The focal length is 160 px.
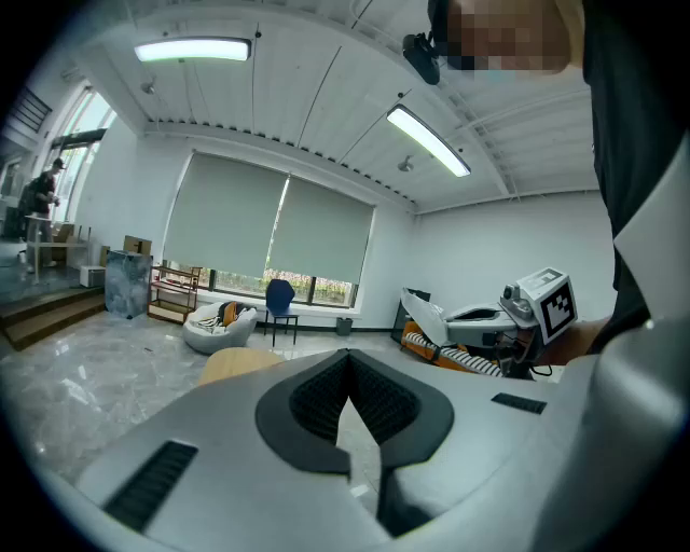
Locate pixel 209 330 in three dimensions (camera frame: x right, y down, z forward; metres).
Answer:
(-1.422, 0.609, 1.347)

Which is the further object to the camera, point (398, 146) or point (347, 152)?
point (347, 152)

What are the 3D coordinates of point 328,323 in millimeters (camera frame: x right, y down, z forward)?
(-324, 944, 2864)

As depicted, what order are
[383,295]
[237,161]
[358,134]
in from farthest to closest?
[383,295], [237,161], [358,134]

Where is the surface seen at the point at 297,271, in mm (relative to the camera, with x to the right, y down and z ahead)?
(-858, -19, 2767)

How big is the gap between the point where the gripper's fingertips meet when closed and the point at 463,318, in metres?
0.208

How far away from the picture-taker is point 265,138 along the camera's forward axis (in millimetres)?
2011

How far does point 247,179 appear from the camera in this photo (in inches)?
87.64

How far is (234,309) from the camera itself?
185.6 centimetres

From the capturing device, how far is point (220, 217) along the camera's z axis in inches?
83.54

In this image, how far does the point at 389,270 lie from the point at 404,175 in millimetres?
1910

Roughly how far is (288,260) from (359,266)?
55.27 inches

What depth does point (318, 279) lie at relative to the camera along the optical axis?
3029mm

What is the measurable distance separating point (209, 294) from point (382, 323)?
10.856 ft

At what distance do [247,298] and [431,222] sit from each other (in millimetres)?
3904

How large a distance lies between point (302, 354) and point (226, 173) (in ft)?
9.938

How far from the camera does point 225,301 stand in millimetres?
2084

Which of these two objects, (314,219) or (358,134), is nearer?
(358,134)

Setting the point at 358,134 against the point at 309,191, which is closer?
the point at 358,134

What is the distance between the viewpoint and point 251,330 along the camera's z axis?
5.928 ft

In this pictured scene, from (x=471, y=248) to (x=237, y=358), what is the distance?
11.280 feet

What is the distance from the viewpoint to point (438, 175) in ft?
7.223

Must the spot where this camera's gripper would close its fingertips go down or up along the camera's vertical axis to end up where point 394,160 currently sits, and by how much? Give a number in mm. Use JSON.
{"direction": "up", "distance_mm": 1790}

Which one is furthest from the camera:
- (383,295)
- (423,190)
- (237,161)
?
(383,295)

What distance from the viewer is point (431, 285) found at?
3065mm

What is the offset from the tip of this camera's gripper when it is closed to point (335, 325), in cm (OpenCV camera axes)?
(-19.9, 93.1, 281.7)

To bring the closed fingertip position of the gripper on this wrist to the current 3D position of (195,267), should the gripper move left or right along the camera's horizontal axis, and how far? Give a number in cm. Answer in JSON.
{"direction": "left", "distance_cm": 215.0}
